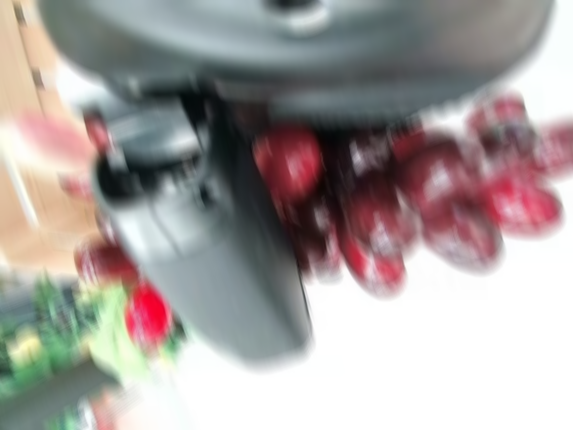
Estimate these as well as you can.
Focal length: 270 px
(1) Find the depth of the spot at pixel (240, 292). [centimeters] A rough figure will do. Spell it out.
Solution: seven centimetres
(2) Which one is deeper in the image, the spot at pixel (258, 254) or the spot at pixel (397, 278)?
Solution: the spot at pixel (397, 278)
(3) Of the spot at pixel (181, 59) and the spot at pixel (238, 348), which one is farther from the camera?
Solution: the spot at pixel (238, 348)
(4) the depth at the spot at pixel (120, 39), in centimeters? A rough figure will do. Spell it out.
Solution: four centimetres
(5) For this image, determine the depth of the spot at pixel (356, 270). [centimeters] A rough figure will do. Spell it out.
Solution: eleven centimetres
